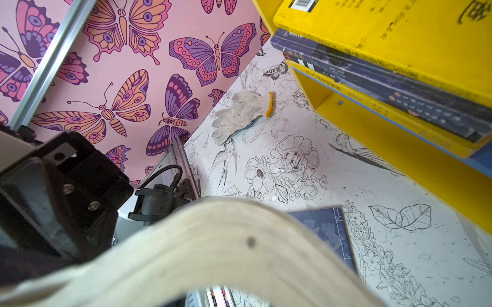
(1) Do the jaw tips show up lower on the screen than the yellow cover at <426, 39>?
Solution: yes
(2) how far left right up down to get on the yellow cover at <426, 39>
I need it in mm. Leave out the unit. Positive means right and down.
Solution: (117, -98)
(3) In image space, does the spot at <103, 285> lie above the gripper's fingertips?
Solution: no
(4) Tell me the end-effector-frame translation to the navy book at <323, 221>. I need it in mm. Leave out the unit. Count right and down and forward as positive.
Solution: (135, 140, 148)
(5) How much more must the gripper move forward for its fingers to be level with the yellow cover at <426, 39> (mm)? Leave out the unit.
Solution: 67
